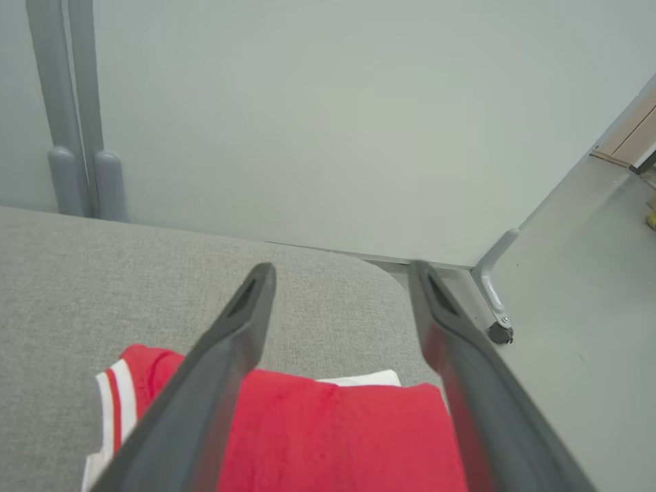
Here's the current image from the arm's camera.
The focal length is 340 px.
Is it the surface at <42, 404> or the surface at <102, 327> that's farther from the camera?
The surface at <102, 327>
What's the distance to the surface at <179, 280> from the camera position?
293 millimeters
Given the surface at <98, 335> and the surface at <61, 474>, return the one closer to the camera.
The surface at <61, 474>
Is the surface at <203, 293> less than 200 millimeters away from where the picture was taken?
No
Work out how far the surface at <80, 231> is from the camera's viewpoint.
296 millimeters
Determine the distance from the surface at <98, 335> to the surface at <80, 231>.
115 millimeters
